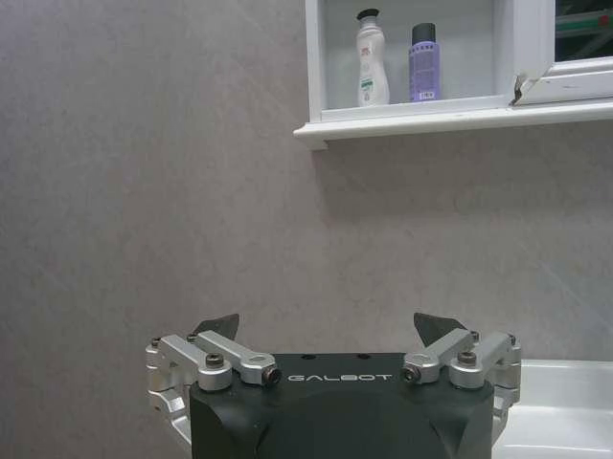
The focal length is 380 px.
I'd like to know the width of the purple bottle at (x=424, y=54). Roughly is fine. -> The purple bottle at (x=424, y=54) measures 42 mm across.
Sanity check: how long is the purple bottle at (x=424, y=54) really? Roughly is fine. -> The longest visible dimension of the purple bottle at (x=424, y=54) is 116 mm.
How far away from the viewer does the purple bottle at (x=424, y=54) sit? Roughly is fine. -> The purple bottle at (x=424, y=54) sits 550 mm from the camera.
